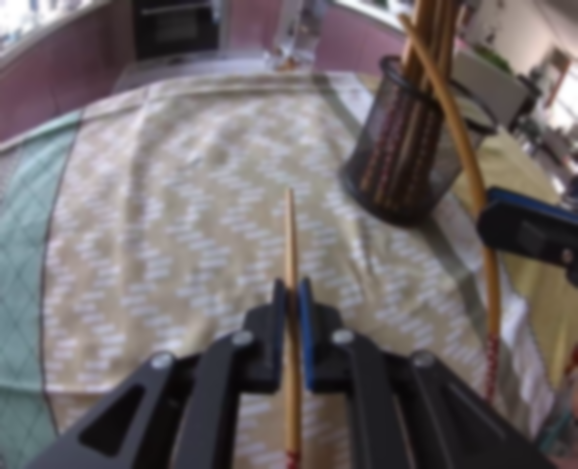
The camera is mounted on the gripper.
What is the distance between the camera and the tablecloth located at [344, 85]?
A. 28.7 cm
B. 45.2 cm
A. 28.7 cm

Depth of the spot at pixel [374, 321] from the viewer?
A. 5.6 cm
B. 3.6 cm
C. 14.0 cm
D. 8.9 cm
C. 14.0 cm

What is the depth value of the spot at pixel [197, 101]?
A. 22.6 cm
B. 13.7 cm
A. 22.6 cm

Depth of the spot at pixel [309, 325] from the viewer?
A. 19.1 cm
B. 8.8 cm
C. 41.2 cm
B. 8.8 cm

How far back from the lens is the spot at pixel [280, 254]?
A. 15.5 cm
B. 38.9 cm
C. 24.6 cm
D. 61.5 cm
A. 15.5 cm

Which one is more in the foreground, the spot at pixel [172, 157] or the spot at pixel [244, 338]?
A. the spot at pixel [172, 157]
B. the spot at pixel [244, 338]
B. the spot at pixel [244, 338]

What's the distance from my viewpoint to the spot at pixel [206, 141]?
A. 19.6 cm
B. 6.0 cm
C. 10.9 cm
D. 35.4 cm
A. 19.6 cm

